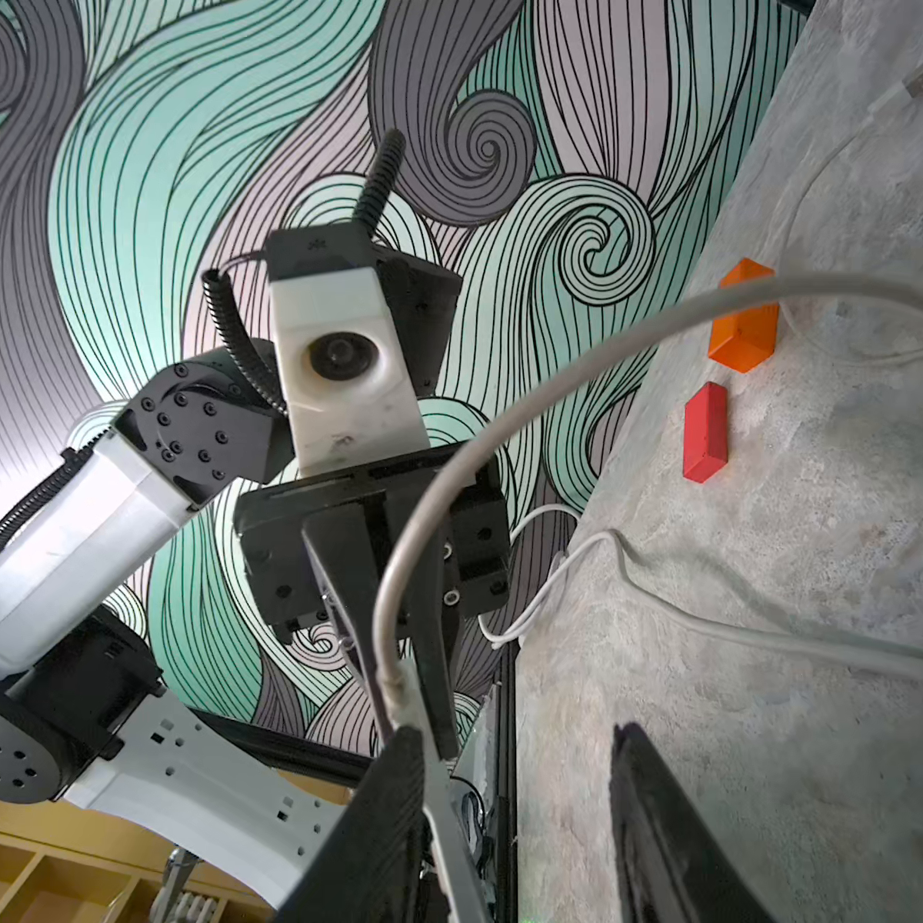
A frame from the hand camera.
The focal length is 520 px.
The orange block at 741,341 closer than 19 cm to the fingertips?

No

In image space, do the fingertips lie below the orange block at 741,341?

Yes

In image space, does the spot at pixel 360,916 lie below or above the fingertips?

Below

